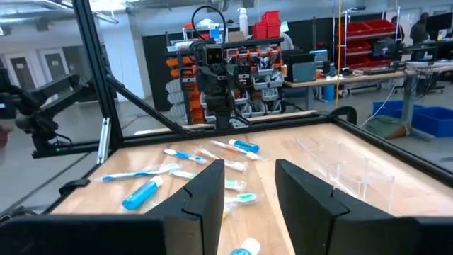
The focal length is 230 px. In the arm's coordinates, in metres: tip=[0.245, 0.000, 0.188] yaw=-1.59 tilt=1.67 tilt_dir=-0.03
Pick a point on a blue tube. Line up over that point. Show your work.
Blue tube: at (132, 202)
Where the gripper would land: below the picture
Gap right in the picture ≈ -0.208 m
Gap up in the picture ≈ 0.271 m
Picture right, in the arm's axes = (cos(yaw), sin(yaw)) = (cos(-1.59), sin(-1.59)) = (-0.019, -1.000)
Picture up, in the arm's axes = (-sin(yaw), cos(yaw)) = (1.000, -0.019)
Move = gap right × picture right + gap up × picture up = -0.208 × (-0.019, -1.000) + 0.271 × (1.000, -0.019) = (0.275, 0.203) m
New position = tip + move = (0.245, 0.000) + (0.275, 0.203) = (0.520, 0.203) m
Length of the move = √(0.275² + 0.203²) = 0.342 m
Already lined up (within 0.02 m)? 0.342 ≥ 0.02, so no
